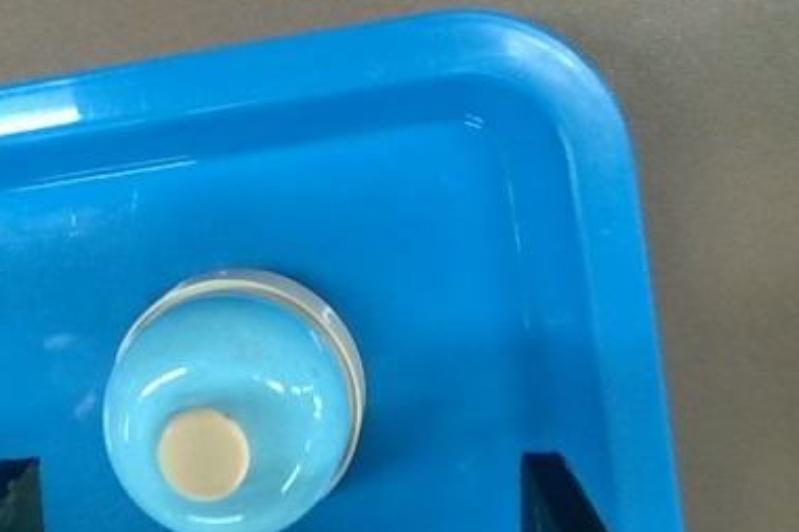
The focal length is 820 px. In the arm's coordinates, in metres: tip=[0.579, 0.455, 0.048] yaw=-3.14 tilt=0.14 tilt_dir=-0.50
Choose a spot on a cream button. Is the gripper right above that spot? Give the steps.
Cream button: at (200, 448)
Spot straight below the gripper: (292, 444)
Offset right in the picture ≈ -0.019 m
Offset up in the picture ≈ 0.001 m
Picture right, in the arm's axes = (cos(yaw), sin(yaw)) = (cos(-3.14), sin(-3.14)) = (-1.000, -0.002)
Picture up, in the arm's axes = (-sin(yaw), cos(yaw)) = (0.002, -1.000)
Move = offset right · picture right + offset up · picture up = -0.019 · (-1.000, -0.002) + 0.001 · (0.002, -1.000) = (0.019, -0.001) m
Target = tip + move = (0.579, 0.455) + (0.019, -0.001) = (0.598, 0.454) m
Distance to move = √(0.019² + (-0.001)²) = 0.019 m
Lined up (within 0.02 m)? 0.019 < 0.02, so yes
